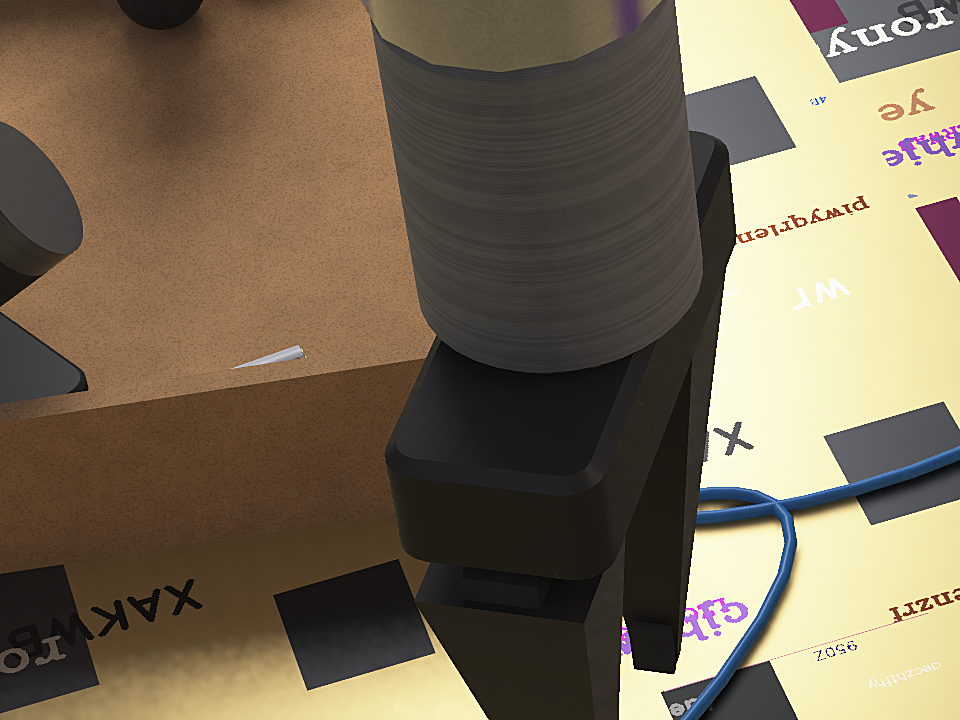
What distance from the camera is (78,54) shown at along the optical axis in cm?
166.8

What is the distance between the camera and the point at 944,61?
1.602 m

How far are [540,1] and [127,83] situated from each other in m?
0.975

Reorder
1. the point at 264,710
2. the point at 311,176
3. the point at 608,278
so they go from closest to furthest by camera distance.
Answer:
the point at 608,278, the point at 264,710, the point at 311,176

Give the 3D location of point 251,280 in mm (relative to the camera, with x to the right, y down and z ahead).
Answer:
(-91, -32, 1545)

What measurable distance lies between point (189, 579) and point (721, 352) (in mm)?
225

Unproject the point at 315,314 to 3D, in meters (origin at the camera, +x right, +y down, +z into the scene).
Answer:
(-0.065, -0.018, 1.525)

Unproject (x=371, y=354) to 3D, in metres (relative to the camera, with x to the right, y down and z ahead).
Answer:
(-0.039, -0.002, 1.396)

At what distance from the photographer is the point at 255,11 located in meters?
1.676

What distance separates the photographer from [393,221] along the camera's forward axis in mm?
1562

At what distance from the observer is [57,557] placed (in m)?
1.440

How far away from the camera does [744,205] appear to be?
154.9cm

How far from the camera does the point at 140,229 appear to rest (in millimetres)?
1576

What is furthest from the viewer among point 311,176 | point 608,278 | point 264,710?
point 311,176

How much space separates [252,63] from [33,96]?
0.095 metres

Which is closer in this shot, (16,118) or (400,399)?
(400,399)

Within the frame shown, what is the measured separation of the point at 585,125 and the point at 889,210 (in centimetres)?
83.9

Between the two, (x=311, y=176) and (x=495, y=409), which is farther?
(x=311, y=176)

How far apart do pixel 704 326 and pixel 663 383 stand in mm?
53

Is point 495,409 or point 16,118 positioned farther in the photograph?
point 16,118

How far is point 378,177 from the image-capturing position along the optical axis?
62.34 inches

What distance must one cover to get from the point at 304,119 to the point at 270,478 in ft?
0.792

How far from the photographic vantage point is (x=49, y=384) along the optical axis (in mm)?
1500
